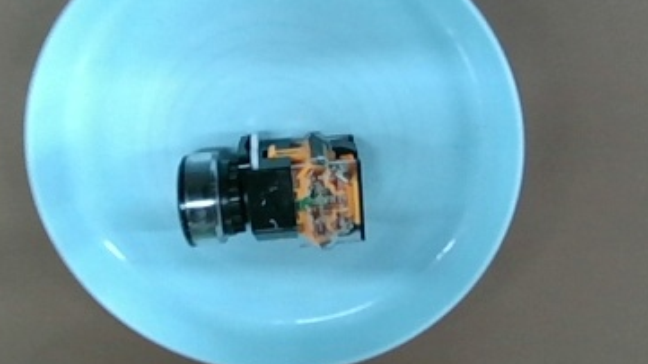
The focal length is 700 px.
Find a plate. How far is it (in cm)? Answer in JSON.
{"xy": [280, 22], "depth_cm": 26.1}
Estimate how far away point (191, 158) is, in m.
0.263
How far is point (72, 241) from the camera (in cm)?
27.6
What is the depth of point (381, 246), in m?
0.292
